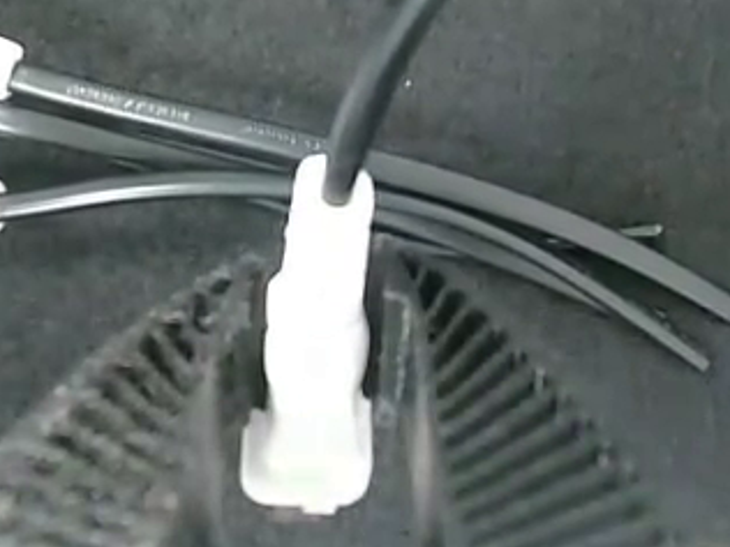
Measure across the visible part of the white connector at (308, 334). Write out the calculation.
Physical size ≈ 1.2 cm
Edge pixels: (267, 334), (369, 335)
Size in pixels = √((369 − 267)² + (335 − 334)²) = 102 px
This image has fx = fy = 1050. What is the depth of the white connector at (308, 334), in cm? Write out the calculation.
Distance = focal length × physical size / size in pixels = 1050 × 1.2 / 102 = 12.4 cm
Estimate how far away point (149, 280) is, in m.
0.187
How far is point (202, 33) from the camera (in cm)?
19.0
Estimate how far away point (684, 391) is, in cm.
18.3
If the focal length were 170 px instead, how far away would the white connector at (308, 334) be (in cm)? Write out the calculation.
Distance = focal length × physical size / size in pixels = 170 × 1.2 / 102 = 2.0 cm
